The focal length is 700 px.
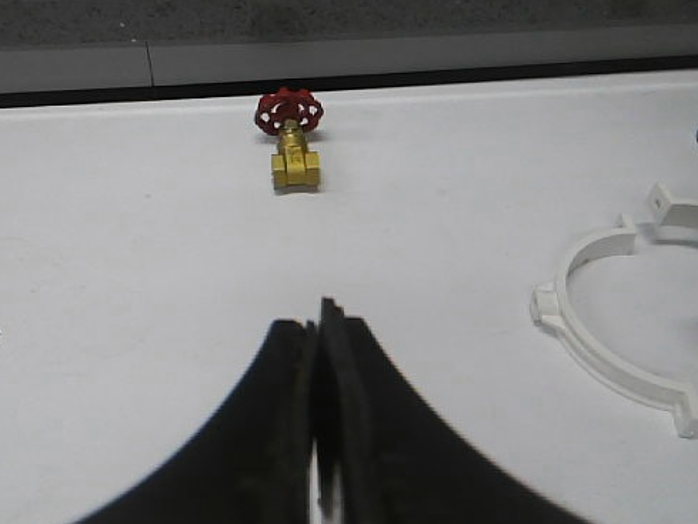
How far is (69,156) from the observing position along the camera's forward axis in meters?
0.516

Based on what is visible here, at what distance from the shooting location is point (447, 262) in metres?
0.463

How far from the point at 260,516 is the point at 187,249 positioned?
409 mm

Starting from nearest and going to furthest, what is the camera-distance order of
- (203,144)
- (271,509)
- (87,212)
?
(271,509), (87,212), (203,144)

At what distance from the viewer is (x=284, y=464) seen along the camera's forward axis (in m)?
0.074

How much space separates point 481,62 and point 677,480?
1.191ft

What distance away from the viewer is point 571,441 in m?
0.381

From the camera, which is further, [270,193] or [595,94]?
[595,94]

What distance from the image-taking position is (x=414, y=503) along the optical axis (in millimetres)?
67

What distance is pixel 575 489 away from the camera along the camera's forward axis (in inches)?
14.33

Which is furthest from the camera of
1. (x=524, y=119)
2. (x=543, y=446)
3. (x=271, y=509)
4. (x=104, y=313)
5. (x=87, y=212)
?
(x=524, y=119)

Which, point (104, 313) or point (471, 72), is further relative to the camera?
point (471, 72)

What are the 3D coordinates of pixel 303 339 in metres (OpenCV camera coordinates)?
(-0.007, 0.012, 0.114)

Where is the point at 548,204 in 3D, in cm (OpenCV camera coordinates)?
(14.1, -4.1, 50.3)

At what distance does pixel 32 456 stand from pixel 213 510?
0.340 metres

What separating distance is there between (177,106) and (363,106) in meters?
0.154

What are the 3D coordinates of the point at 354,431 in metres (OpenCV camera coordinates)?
(0.001, 0.019, 0.082)

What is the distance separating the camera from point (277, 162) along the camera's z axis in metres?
0.490

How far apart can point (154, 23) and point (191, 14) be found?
0.096 ft

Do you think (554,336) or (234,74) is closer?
(554,336)

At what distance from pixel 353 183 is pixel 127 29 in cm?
20.9

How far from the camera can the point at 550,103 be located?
58.3cm

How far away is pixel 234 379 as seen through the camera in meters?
0.407
